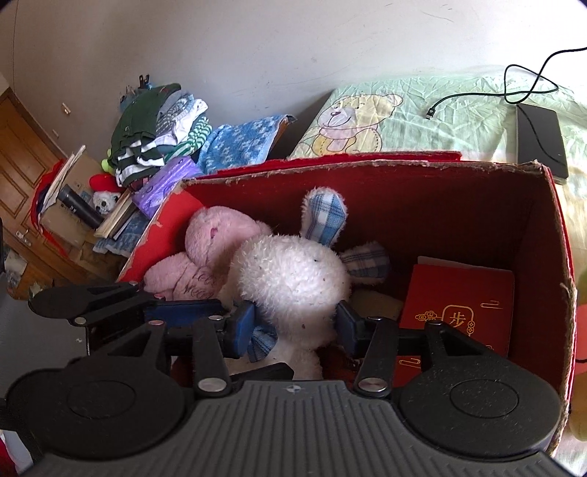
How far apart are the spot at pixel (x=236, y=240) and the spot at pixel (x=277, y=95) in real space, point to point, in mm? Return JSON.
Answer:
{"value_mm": 566}
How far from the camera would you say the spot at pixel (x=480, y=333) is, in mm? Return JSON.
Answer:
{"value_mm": 138}
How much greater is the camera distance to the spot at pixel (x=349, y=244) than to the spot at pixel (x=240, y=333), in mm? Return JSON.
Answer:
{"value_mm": 117}
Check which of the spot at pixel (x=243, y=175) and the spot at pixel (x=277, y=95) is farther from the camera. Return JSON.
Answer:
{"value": "spot at pixel (x=277, y=95)"}
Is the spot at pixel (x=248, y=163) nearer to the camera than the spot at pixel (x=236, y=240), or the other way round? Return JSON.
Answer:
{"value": "spot at pixel (x=236, y=240)"}
